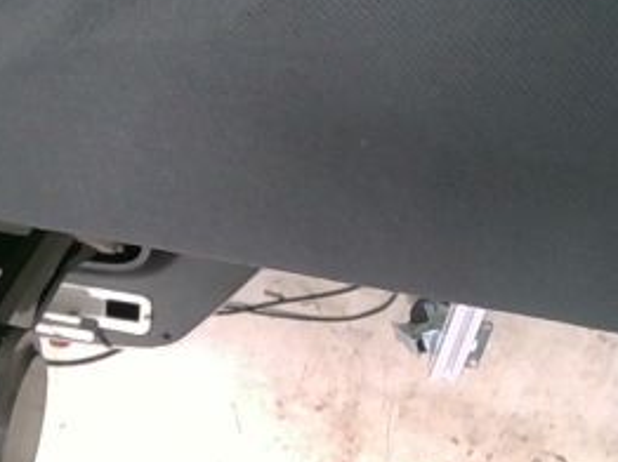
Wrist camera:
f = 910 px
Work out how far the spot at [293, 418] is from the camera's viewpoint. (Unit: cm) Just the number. 142.9
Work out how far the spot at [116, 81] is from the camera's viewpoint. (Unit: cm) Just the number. 17.8
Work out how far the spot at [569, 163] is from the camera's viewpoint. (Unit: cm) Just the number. 18.7
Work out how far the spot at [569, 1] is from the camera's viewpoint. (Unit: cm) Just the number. 16.4
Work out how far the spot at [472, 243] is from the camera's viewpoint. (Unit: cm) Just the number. 20.1
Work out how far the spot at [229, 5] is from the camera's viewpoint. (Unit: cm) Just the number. 16.8
